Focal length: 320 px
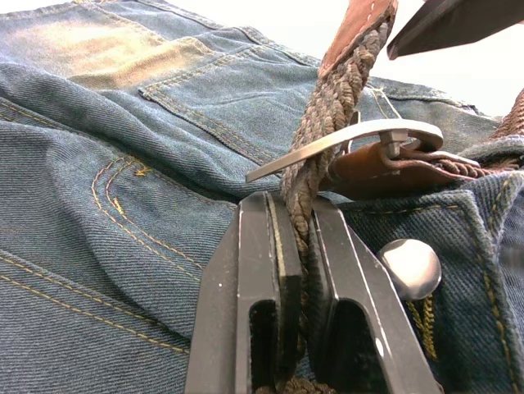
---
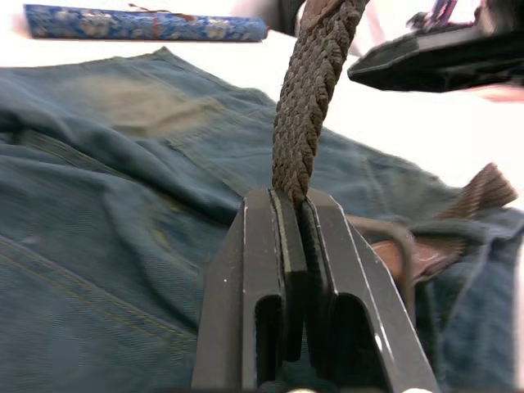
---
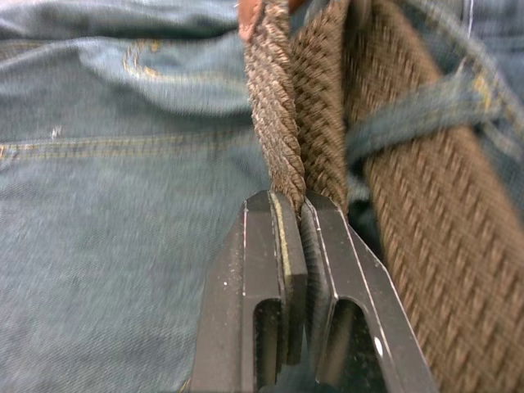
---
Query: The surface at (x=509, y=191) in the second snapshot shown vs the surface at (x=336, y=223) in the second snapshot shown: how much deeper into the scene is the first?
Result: 0.147m
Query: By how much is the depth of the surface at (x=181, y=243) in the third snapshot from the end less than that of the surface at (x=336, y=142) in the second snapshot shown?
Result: 0.213m
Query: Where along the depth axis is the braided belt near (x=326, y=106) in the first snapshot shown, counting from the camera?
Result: 0.079m
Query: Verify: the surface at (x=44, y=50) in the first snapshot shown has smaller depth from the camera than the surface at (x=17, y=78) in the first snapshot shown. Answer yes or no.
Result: no
